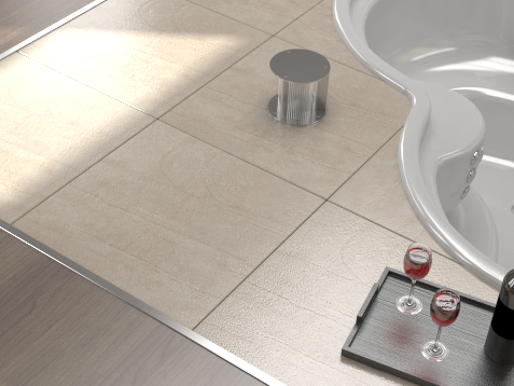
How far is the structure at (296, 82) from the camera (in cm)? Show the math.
Endpoints: (299, 48), (299, 126)
True span ≈ 19.3 cm
Apparent span = 126 - 48 = 78 px
Focal length ≈ 960 px
Distance = focal length × true span / apparent span = 960 × 19.3 / 78 = 237.5 cm
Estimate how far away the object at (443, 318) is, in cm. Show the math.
Endpoints: (450, 289), (432, 360)
True span ≈ 13.8 cm
Apparent span = √((450 - 432)² + (360 - 289)²) = 73 px
Distance = focal length × true span / apparent span = 960 × 13.8 / 73 = 181.5 cm
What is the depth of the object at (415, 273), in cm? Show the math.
Endpoints: (421, 243), (405, 314)
True span ≈ 14.2 cm
Apparent span = √((421 - 405)² + (314 - 243)²) = 73 px
Distance = focal length × true span / apparent span = 960 × 14.2 / 73 = 186.7 cm
